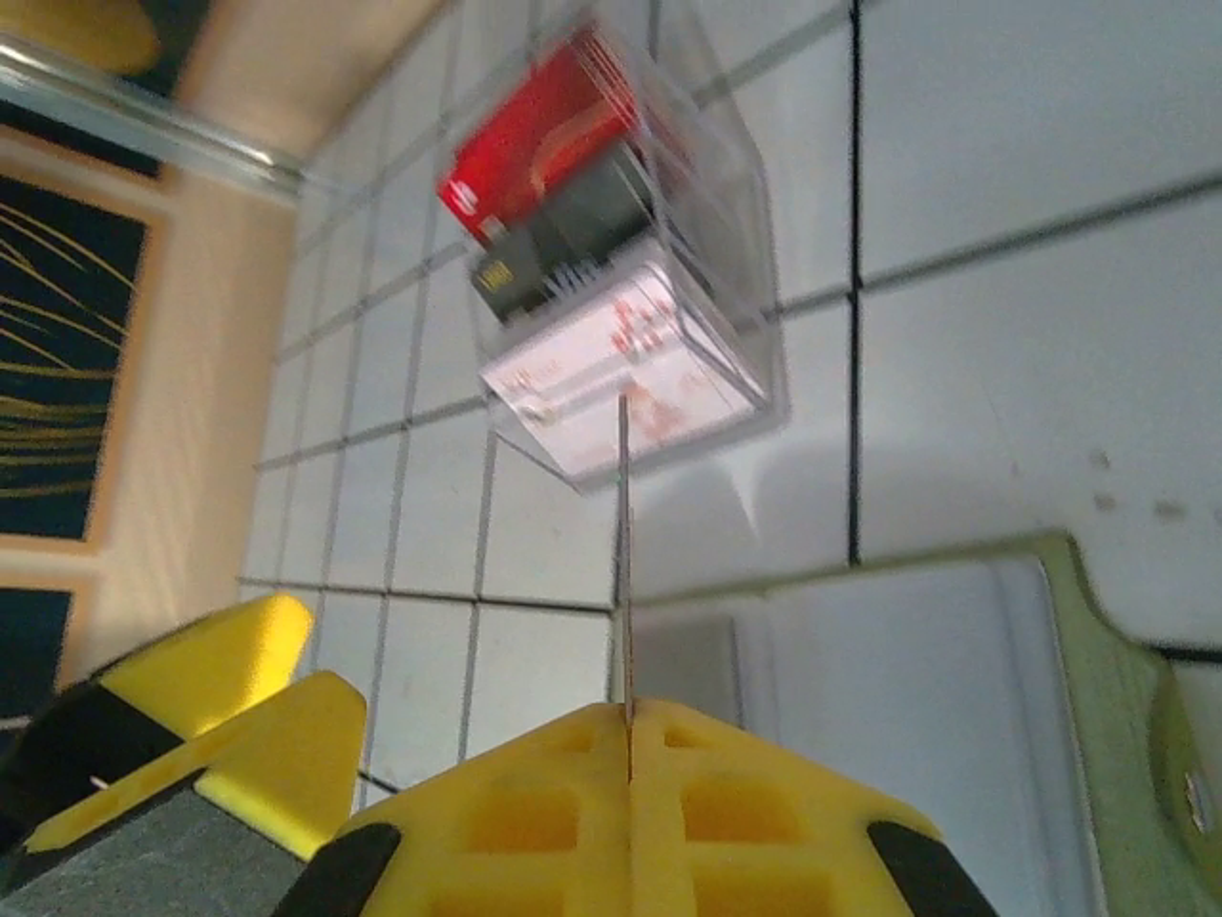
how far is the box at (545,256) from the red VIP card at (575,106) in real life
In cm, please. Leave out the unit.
5.0
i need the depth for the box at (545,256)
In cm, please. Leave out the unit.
26.6
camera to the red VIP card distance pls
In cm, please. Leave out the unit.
24.1
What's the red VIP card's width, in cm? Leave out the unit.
3.5
